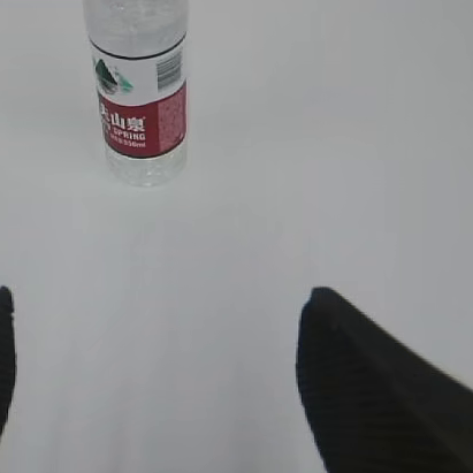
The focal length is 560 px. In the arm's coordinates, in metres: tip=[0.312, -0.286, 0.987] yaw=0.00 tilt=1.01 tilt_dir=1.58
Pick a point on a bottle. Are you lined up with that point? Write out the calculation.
Bottle: pixel (137, 61)
Spot straight below the gripper: (153, 463)
Error right in the picture ≈ -0.007 m
Error up in the picture ≈ 0.205 m
Picture right, in the arm's axes = (cos(yaw), sin(yaw)) = (cos(0.00), sin(0.00)) = (1.000, 0.000)
Picture up, in the arm's axes = (-sin(yaw), cos(yaw)) = (0.000, 1.000)
Move = error right × picture right + error up × picture up = -0.007 × (1.000, 0.000) + 0.205 × (0.000, 1.000) = (-0.007, 0.205) m
Goal = tip + move = (0.312, -0.286) + (-0.007, 0.205) = (0.305, -0.081) m
Distance to move = √((-0.007)² + 0.205²) = 0.205 m
Lined up (within 0.02 m)? 0.205 ≥ 0.02, so no
